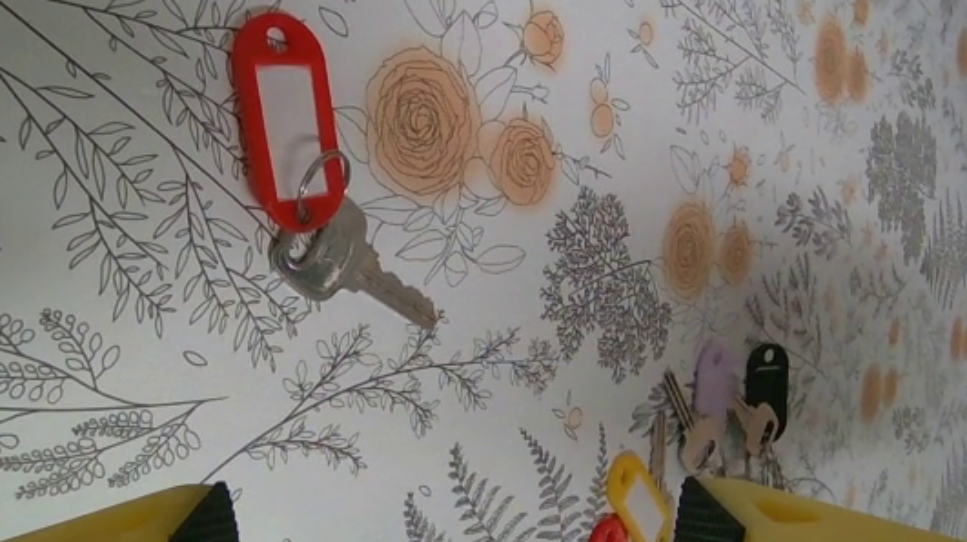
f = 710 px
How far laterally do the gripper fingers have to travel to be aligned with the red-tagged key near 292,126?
left 0.036 m
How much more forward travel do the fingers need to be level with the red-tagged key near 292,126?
~0.087 m
